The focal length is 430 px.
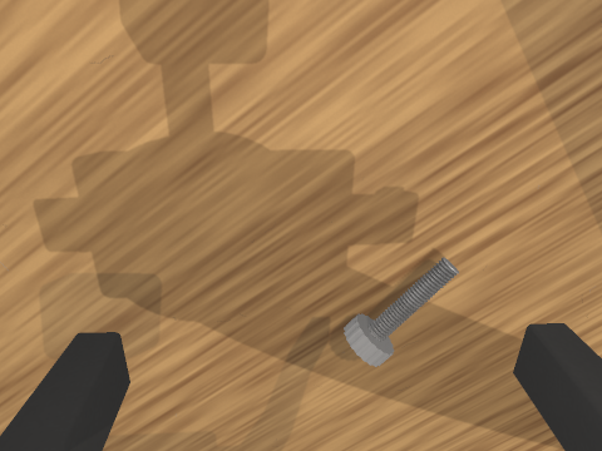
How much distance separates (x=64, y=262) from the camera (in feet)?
0.605

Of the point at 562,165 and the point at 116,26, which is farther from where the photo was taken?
the point at 562,165

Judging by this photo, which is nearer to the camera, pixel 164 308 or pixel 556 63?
pixel 556 63

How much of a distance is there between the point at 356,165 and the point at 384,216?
0.027 metres

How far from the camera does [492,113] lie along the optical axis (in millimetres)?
171

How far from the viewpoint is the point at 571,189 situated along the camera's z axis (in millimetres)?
190

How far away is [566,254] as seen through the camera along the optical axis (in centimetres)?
20.6

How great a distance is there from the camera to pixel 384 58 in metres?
0.158

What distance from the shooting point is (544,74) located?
16.6 centimetres

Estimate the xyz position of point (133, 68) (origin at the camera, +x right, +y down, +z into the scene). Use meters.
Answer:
(-0.059, -0.056, 0.152)

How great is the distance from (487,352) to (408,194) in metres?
0.109

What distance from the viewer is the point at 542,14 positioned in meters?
0.156

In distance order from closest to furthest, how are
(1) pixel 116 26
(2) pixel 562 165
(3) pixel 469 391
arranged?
(1) pixel 116 26
(2) pixel 562 165
(3) pixel 469 391

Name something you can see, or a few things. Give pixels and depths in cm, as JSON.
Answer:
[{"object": "bolt", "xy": [376, 333], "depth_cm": 19.8}]

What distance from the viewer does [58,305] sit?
0.636 ft

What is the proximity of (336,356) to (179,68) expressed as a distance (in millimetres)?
155

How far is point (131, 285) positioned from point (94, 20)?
107mm

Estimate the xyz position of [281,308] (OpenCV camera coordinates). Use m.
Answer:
(-0.009, 0.040, 0.206)
